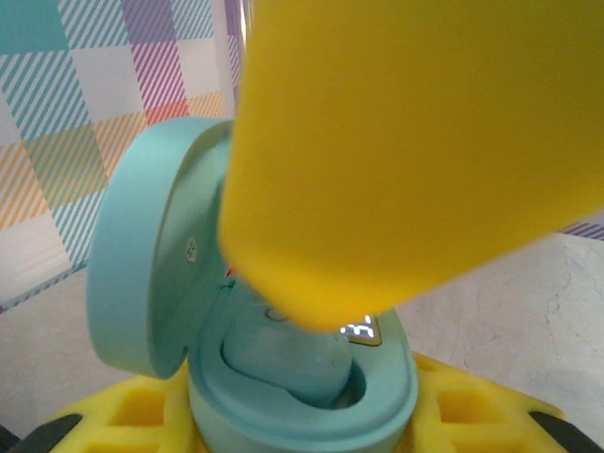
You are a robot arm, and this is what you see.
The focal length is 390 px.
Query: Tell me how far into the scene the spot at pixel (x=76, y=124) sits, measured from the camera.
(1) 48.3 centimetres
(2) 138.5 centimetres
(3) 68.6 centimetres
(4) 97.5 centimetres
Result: (1) 48.3 centimetres
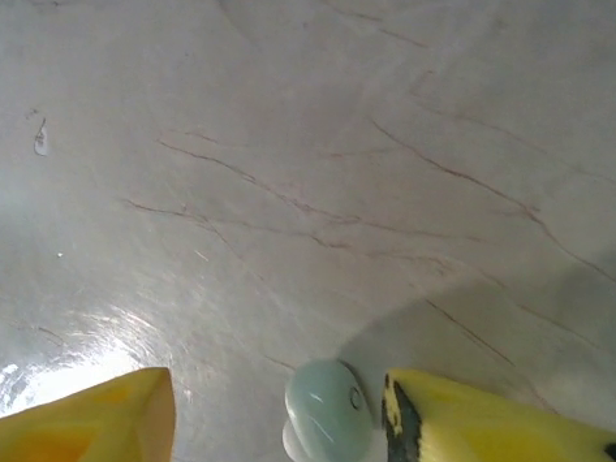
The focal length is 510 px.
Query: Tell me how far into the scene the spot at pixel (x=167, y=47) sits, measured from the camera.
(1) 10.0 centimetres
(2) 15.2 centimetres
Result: (1) 10.0 centimetres
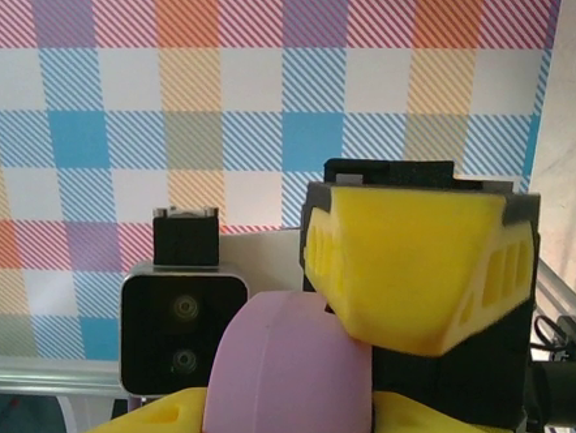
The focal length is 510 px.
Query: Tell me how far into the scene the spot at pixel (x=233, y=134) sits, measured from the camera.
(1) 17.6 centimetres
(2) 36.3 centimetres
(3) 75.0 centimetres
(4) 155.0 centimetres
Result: (3) 75.0 centimetres
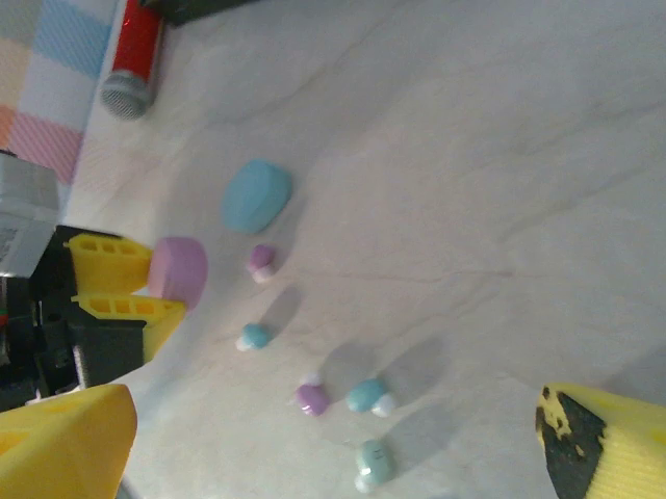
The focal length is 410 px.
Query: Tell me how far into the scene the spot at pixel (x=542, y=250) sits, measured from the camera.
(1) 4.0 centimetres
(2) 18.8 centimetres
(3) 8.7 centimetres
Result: (2) 18.8 centimetres
